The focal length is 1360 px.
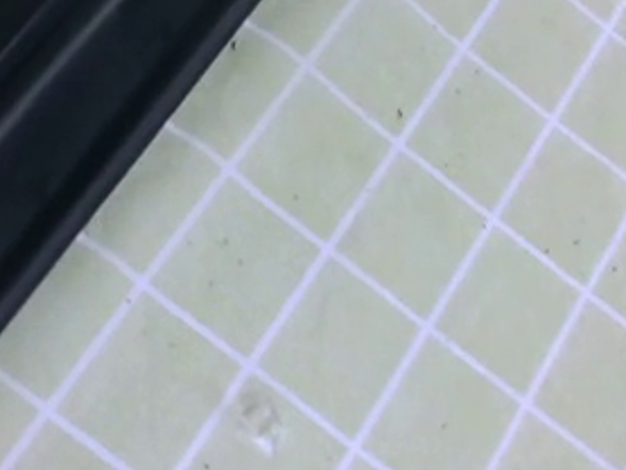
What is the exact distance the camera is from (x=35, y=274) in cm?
37.4

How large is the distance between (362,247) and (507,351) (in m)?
0.057

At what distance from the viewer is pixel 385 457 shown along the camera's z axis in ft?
1.338

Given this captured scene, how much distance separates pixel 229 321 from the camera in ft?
1.327

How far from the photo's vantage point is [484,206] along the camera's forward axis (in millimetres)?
454

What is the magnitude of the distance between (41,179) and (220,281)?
0.211ft

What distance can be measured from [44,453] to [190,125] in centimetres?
11.1

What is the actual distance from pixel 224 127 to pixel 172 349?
0.238 ft

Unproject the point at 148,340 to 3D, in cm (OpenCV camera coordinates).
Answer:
(-4.8, 3.1, 39.3)

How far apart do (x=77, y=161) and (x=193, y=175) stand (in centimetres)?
4.2

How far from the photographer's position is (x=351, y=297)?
423mm

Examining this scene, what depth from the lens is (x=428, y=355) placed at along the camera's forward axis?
42.6cm

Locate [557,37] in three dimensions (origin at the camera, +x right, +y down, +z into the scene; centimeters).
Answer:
(8.5, -7.0, 49.1)

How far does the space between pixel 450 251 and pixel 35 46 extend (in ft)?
0.490

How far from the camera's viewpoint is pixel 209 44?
41.2 cm

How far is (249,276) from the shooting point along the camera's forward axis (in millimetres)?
411

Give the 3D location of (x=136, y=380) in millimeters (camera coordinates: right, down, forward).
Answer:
(-50, 42, 387)

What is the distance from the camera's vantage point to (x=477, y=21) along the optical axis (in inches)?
18.83
